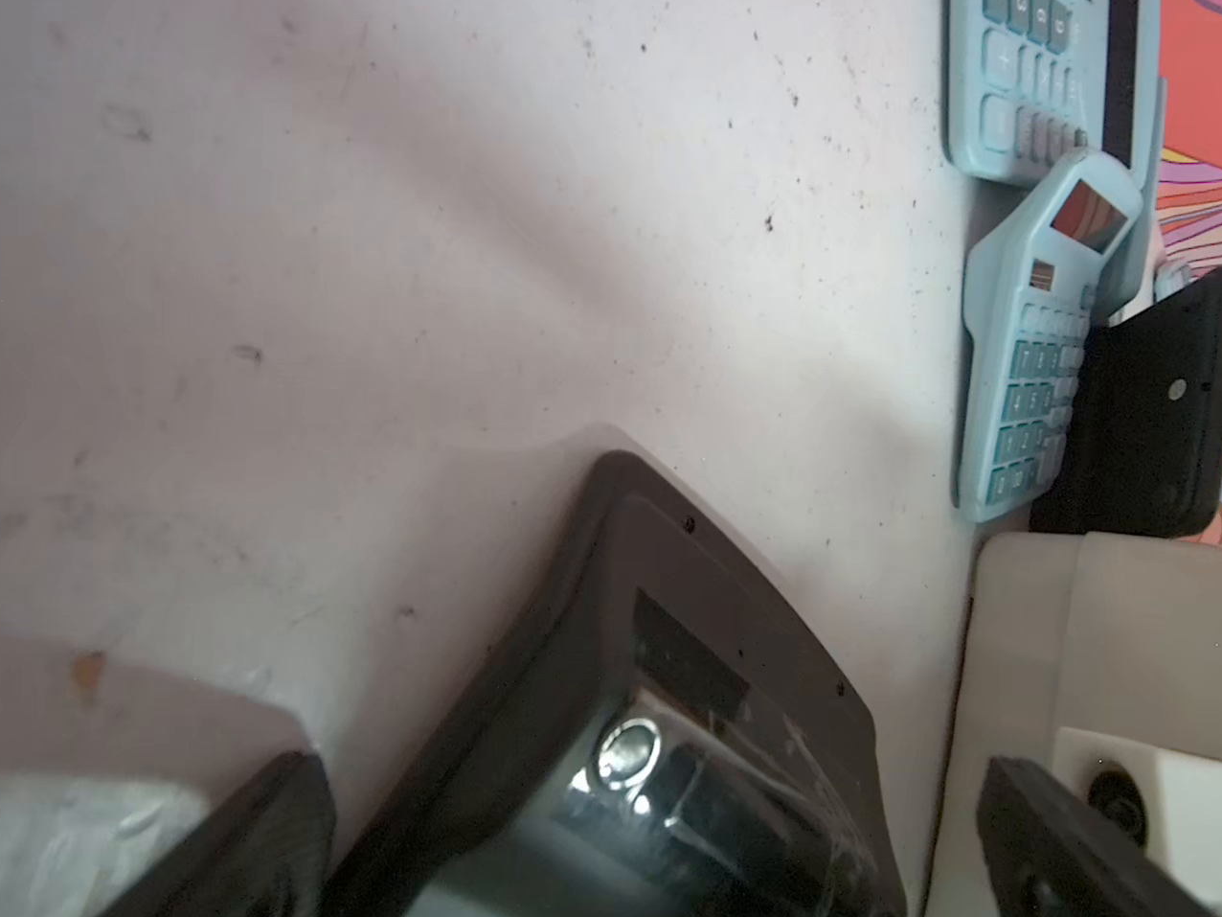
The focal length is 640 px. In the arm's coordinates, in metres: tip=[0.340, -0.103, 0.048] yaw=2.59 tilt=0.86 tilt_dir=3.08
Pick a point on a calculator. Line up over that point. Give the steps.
Calculator: at (1035, 264)
Going straight down, the gripper lands at: (640, 771)
Offset right in the picture ≈ 0.222 m
Offset up in the picture ≈ 0.094 m
Picture right, in the arm's axes = (cos(yaw), sin(yaw)) = (cos(2.59), sin(2.59)) = (-0.852, 0.524)
Picture up, in the arm's axes = (-sin(yaw), cos(yaw)) = (-0.524, -0.852)
Move = offset right * picture right + offset up * picture up = 0.222 * (-0.852, 0.524) + 0.094 * (-0.524, -0.852) = (-0.238, 0.036) m
Target = tip + move = (0.340, -0.103) + (-0.238, 0.036) = (0.102, -0.067) m
Distance to move = sqrt((-0.238)^2 + 0.036^2) = 0.241 m
Already lined up (within 0.02 m)? 0.241 >= 0.02, so no
